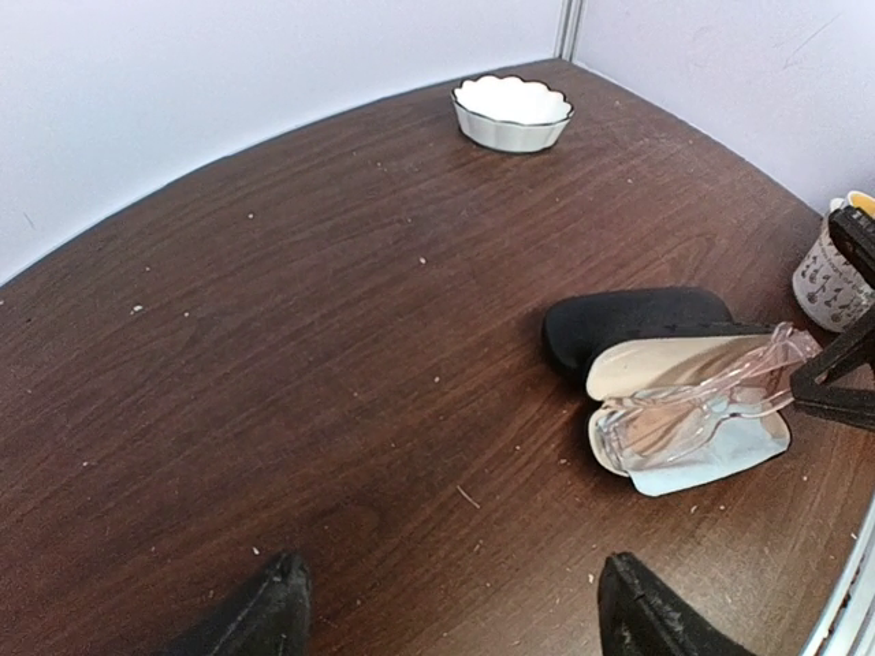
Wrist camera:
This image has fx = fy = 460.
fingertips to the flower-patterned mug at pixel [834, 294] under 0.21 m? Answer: No.
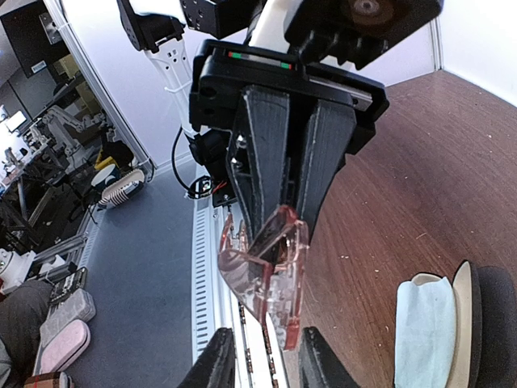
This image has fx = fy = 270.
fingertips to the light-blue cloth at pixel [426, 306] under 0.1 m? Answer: No.
